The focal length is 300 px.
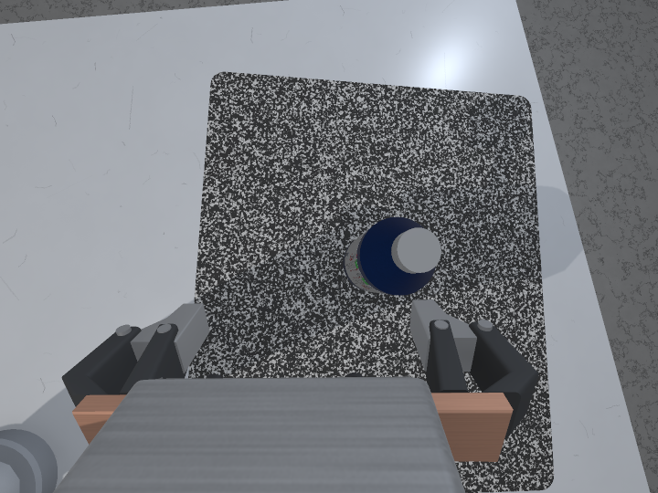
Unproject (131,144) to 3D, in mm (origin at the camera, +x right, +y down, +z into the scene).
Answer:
(-216, -111, 328)

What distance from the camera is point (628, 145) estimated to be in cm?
148.3

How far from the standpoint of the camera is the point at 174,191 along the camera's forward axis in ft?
1.071

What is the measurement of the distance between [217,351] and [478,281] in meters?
0.298

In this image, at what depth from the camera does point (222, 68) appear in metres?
0.348

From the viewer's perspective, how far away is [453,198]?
0.354 meters

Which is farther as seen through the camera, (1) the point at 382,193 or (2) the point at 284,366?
(1) the point at 382,193

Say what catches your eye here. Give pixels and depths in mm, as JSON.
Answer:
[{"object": "bottle", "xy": [392, 256], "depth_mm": 208}]

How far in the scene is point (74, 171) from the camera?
32.0 centimetres

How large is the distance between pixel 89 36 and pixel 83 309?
0.303 m

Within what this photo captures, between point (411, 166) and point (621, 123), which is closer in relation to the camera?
point (411, 166)

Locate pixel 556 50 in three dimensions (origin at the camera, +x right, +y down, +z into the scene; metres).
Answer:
(1.143, -0.987, 1.510)

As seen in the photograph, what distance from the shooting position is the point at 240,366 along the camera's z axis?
31.1 centimetres

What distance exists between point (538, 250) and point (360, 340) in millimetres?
238

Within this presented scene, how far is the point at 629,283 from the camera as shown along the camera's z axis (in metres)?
1.396

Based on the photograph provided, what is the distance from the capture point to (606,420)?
0.340 metres

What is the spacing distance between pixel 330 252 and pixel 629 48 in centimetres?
222.4

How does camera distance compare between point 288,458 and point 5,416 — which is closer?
point 288,458
